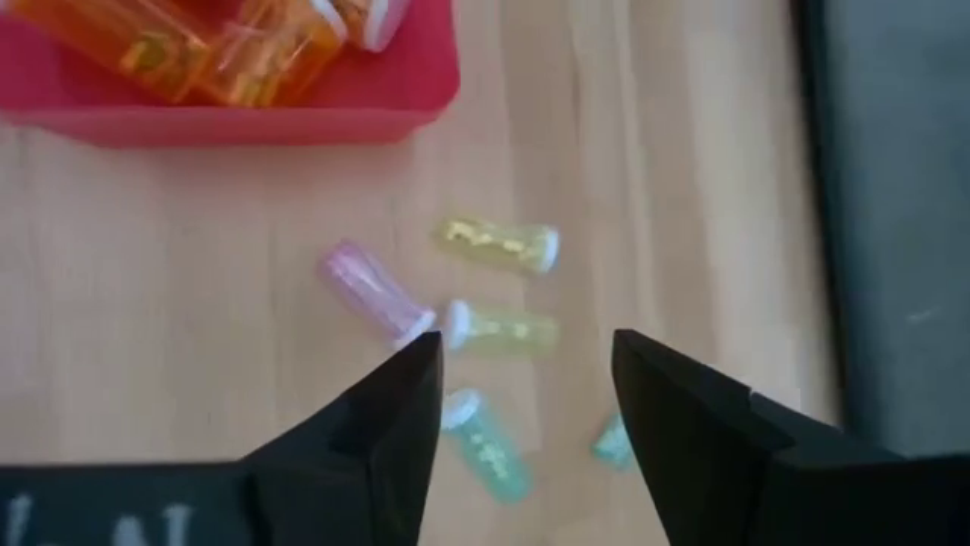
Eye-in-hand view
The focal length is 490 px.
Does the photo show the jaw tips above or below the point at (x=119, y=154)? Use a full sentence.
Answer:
In the photo, the jaw tips are below the point at (x=119, y=154).
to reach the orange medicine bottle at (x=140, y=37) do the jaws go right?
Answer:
No
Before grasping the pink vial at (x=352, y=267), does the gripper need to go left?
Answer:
Yes
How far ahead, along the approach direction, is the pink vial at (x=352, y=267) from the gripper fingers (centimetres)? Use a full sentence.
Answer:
The gripper's remaining advance to be level with the pink vial at (x=352, y=267) is 13.6 centimetres.
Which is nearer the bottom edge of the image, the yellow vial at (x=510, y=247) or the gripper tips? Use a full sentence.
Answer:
The gripper tips are nearer the bottom of the image than the yellow vial at (x=510, y=247).
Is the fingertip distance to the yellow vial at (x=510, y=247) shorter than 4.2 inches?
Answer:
No
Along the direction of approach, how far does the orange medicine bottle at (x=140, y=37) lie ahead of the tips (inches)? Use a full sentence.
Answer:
Looking down the gripper's axis, the fingertips are behind the orange medicine bottle at (x=140, y=37) by 5.1 inches.
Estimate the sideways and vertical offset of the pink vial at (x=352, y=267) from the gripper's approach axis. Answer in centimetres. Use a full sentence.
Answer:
It's 7.7 centimetres left and 2.8 centimetres down in the gripper's frame.
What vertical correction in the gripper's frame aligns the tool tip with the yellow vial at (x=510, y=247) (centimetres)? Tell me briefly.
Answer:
It's 2.9 centimetres down in the gripper's frame.
